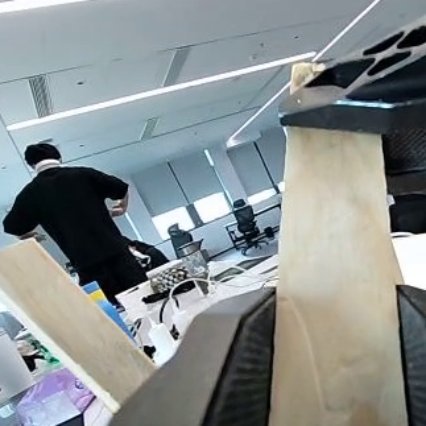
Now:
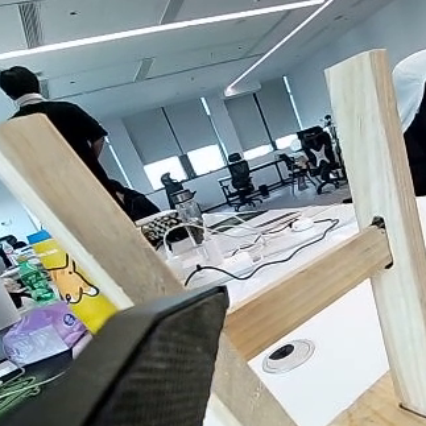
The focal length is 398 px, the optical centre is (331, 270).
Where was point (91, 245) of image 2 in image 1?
[78, 355]
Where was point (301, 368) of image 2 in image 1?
out of view
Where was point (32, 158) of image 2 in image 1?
[22, 282]
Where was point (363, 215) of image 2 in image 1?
hidden
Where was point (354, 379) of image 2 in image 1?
out of view
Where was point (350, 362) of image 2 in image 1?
hidden
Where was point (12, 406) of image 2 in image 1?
out of view
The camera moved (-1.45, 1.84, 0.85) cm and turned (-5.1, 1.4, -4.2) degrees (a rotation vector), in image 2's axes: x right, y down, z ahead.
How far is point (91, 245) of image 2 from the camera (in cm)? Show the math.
Same point in image 1: (78, 355)
Lens distortion: small
With the camera's turn undone = (78, 355) rotated by (5.1, -1.4, 4.2) degrees = (63, 301)
Disparity in y = 301 − 245 = 56 px
Pixels from centre = 301 − 270 = 31 px
Depth = (focal length × move down − pixels from centre × move ahead) / disparity = (398 × 1.84 − 31 × 0.85) / 56 = (732.32 − 26.35) / 56 = 705.97 / 56 = 12.6 cm
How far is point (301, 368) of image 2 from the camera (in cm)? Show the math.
Same point in image 1: out of view, so can't triangulate
Depth ≈ 39.5 cm
